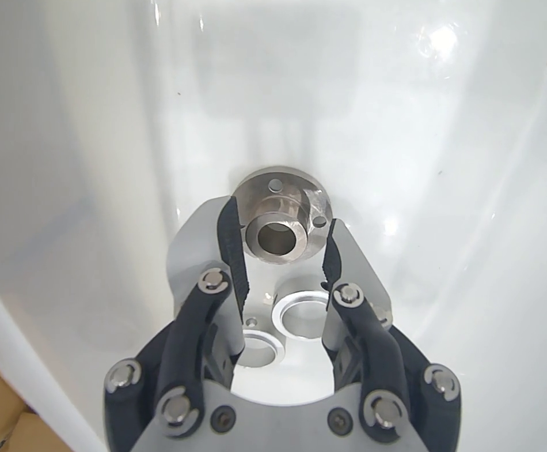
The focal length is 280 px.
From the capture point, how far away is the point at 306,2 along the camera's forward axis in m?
0.104

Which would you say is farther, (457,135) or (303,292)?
(303,292)

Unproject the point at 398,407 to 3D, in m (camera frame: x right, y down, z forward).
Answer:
(0.028, 0.040, 0.058)

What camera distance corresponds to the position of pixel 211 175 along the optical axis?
0.145 meters

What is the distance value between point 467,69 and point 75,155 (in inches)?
7.53

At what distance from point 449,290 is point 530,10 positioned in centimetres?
15.0

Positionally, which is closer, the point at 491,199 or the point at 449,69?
the point at 449,69

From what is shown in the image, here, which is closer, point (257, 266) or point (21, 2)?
point (21, 2)

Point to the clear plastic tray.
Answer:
(94, 149)

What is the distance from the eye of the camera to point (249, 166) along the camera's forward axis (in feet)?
0.461

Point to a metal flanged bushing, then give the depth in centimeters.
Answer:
[282,226], 12.5 centimeters

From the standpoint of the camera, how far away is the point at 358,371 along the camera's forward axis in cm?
7.0

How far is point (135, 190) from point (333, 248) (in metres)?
0.114

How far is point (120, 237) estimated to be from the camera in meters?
0.173

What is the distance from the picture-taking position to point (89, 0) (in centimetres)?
10.8

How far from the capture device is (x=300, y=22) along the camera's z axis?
10.7 cm

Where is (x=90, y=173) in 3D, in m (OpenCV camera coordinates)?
(-0.101, -0.029, 0.151)

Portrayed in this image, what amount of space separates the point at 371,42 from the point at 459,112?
5.0 cm

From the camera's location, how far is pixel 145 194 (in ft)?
0.510
